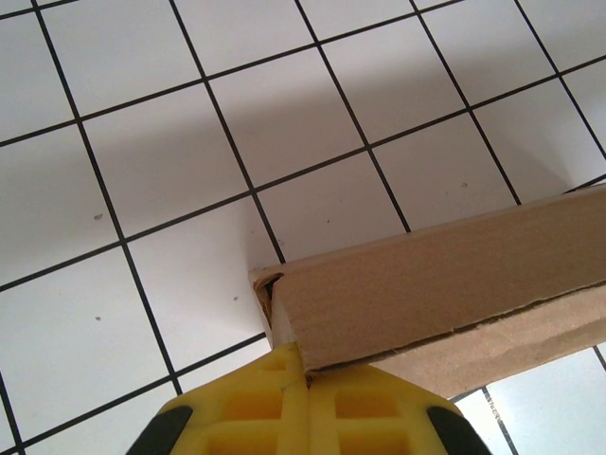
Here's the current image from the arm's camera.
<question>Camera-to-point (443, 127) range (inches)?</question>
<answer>12.4</answer>
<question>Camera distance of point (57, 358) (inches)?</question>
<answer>9.7</answer>
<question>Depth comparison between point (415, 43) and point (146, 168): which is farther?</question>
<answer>point (415, 43)</answer>
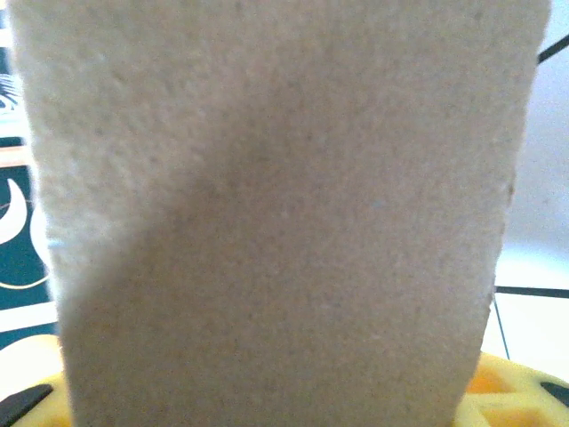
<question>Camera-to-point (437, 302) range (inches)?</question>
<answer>2.3</answer>
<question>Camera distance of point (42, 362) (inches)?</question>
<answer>27.3</answer>
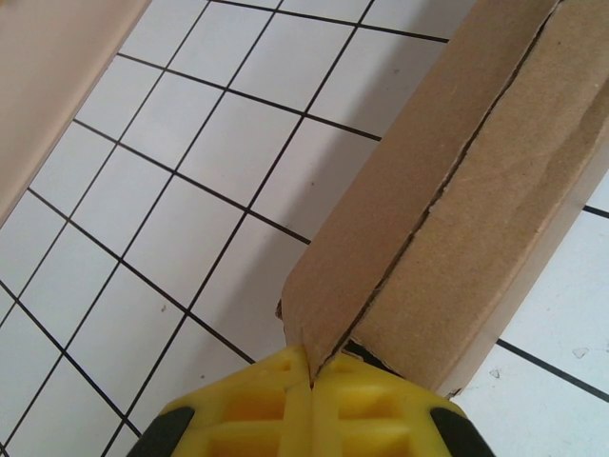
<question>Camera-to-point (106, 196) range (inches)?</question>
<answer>15.6</answer>
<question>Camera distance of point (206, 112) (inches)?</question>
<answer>15.0</answer>
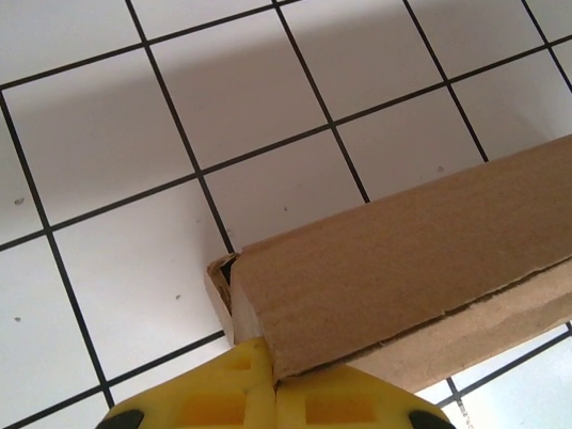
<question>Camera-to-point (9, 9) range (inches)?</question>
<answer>10.7</answer>
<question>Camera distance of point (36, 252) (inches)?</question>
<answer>9.8</answer>
